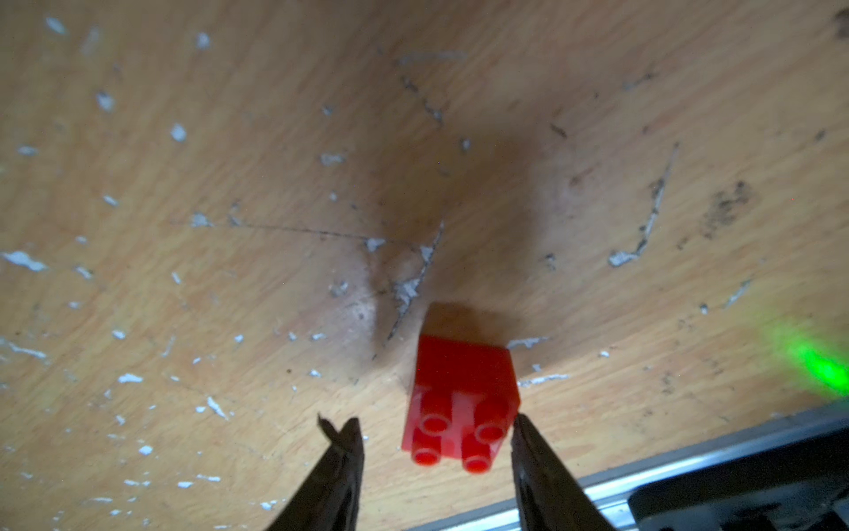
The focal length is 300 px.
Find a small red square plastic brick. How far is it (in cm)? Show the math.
Pixel: (464, 401)
Opposite edges: (410, 398), (515, 415)
Span in pixels = sqrt((515 - 410)**2 + (415 - 398)**2) = 106 px
Actual span ~ 2.9 cm
Distance = focal length * actual span / span in pixels = 300 * 2.9 / 106 = 8.2 cm
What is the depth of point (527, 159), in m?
0.07
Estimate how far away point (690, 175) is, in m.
0.07
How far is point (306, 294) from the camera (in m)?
0.09
